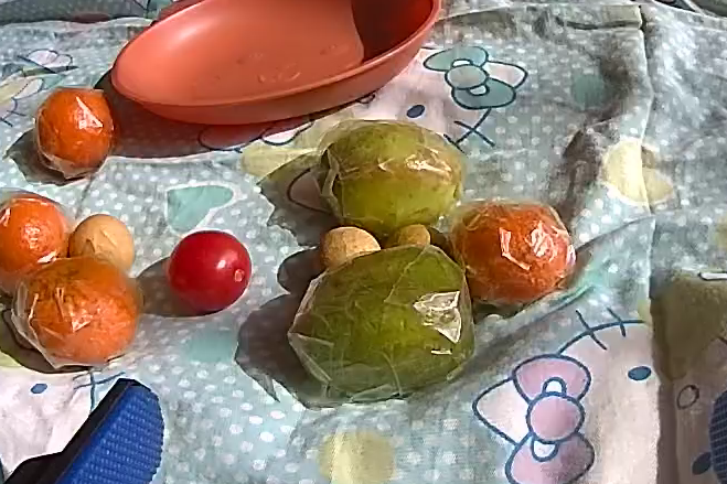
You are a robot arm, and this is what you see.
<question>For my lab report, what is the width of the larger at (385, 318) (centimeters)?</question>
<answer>5.3</answer>
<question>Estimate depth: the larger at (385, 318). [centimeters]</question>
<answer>18.3</answer>
